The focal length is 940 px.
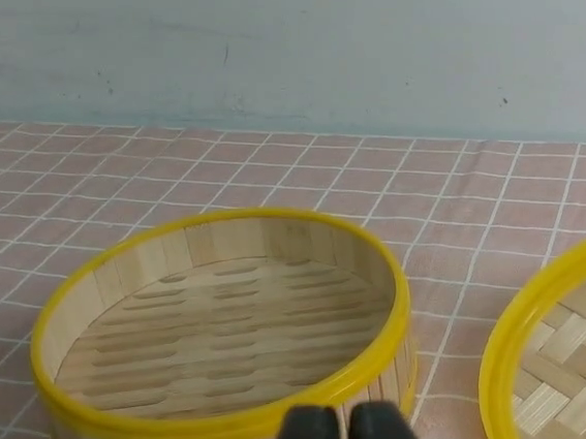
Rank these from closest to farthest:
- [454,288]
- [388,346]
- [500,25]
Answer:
[388,346] → [454,288] → [500,25]

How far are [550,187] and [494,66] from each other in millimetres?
130

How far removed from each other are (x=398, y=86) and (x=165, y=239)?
323 millimetres

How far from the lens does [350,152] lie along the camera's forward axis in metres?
0.864

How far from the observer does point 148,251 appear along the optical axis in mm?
636

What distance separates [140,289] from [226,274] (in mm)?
60

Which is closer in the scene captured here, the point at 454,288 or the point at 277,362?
the point at 277,362

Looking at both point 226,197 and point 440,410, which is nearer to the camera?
point 440,410

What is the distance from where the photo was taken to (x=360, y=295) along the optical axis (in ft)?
1.947

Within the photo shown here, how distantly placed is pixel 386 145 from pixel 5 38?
44.0cm

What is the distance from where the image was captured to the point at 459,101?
2.802ft

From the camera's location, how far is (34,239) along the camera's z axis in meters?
0.787

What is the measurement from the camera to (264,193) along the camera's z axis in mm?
810

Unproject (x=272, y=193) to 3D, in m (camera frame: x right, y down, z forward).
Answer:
(-0.018, -0.022, 0.808)

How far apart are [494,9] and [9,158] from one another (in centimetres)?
49.5

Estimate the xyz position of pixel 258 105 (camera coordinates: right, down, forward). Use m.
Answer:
(-0.034, -0.114, 0.936)

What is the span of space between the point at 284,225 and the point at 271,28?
31.2 cm

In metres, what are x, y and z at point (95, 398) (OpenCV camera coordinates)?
(-0.115, 0.104, 0.544)

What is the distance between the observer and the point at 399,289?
537mm

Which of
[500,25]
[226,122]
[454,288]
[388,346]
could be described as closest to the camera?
[388,346]

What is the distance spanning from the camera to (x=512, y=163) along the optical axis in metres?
0.805

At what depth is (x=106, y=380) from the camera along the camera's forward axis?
55.9 centimetres

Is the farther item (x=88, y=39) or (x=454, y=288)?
(x=88, y=39)
